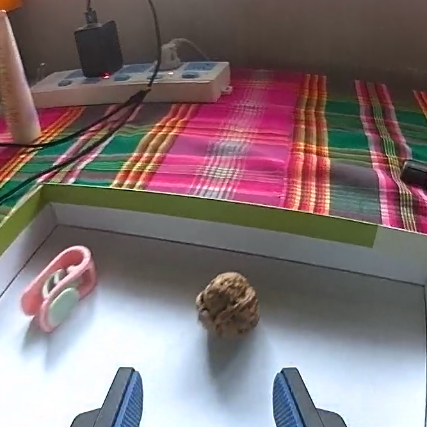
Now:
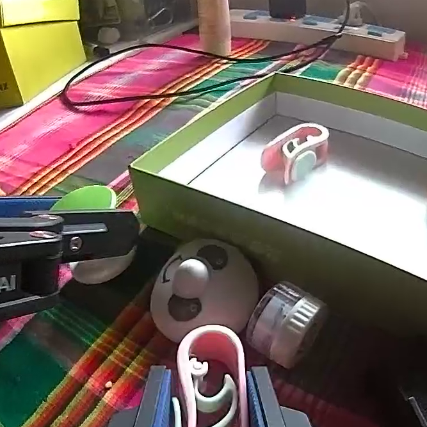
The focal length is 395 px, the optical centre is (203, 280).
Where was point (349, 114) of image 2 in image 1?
[125, 217]
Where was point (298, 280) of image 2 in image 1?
out of view
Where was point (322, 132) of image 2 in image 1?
[85, 257]
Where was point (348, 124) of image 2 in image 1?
[127, 226]
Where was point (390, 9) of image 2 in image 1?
[218, 33]
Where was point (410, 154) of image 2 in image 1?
[196, 247]
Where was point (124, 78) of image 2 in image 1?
out of view
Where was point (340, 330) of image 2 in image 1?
out of view
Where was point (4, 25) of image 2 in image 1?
out of view
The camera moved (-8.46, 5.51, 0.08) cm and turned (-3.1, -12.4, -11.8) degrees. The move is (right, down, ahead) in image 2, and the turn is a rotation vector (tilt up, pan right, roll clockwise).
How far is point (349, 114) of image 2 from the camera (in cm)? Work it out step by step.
Same point in image 1: (125, 217)
Lens distortion: too large to triangulate
Depth: about 23.4 cm
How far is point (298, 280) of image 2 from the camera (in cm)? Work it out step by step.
Same point in image 1: out of view, so can't triangulate
Depth: about 15.5 cm
